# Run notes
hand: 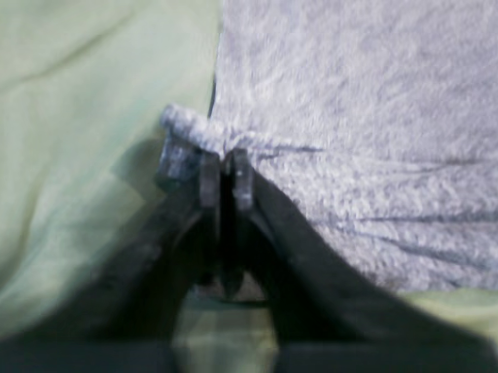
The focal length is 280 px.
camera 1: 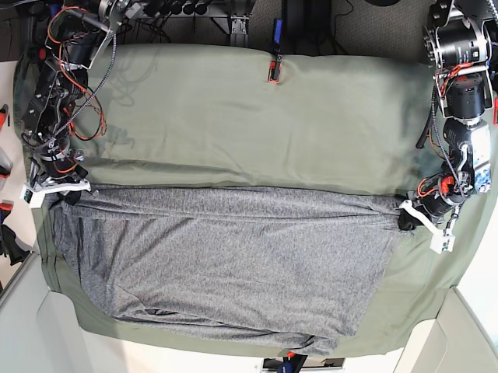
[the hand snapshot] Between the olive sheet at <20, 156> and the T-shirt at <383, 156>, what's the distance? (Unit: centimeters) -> 17.5 centimeters
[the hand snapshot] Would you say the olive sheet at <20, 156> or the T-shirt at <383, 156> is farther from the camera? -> the T-shirt
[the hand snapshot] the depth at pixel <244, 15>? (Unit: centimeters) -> 15.2 centimeters
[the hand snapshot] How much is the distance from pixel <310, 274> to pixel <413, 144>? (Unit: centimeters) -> 13.5 centimeters
